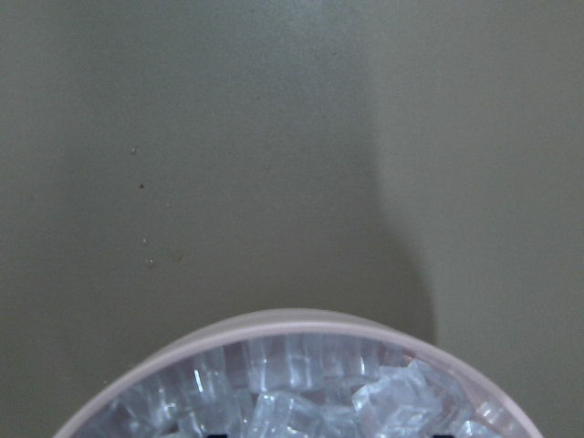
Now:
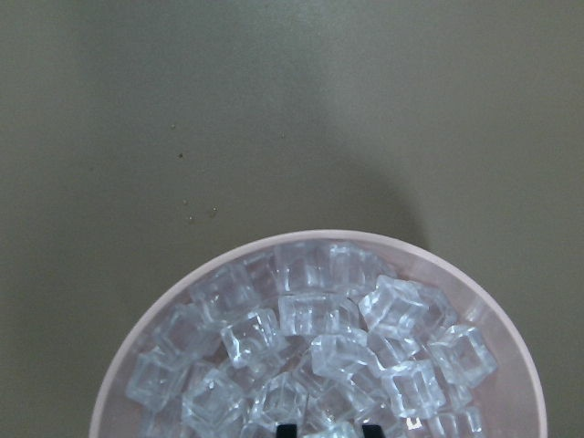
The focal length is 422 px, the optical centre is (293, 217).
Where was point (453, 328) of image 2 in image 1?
[468, 424]
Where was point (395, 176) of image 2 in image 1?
[398, 219]
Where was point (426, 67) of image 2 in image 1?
[440, 93]
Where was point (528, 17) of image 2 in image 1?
[561, 39]
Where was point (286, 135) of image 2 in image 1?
[270, 166]
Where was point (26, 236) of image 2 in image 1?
out of view
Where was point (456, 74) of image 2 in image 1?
[474, 102]
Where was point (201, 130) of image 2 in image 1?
[167, 157]
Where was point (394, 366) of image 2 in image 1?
out of view
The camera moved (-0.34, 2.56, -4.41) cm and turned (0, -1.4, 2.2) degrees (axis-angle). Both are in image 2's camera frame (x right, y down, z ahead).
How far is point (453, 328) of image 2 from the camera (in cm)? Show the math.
Same point in image 1: (468, 424)
Lens distortion: small
Corrected for the turn = (468, 424) rotated by (0, 1.4, -2.2) degrees = (488, 419)
Disparity in y = 419 - 328 = 91 px
Pixels from centre = 419 - 217 = 202 px
Depth = (focal length × move down - pixels from centre × move ahead) / disparity = (422 × 2.56 - 202 × (-4.41)) / 91 = (1080.32 - (-890.82)) / 91 = 1971.14 / 91 = 21.7 cm
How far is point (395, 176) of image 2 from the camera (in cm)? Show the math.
Same point in image 1: (398, 219)
Lens distortion: small
Corrected for the turn = (398, 219) rotated by (0, 1.4, -2.2) degrees = (409, 215)
Disparity in y = 215 - 176 = 39 px
Pixels from centre = 215 - 217 = -2 px
Depth = (focal length × move down - pixels from centre × move ahead) / disparity = (422 × 2.56 - (-2) × (-4.41)) / 39 = (1080.32 - 8.82) / 39 = 1071.5 / 39 = 27.5 cm
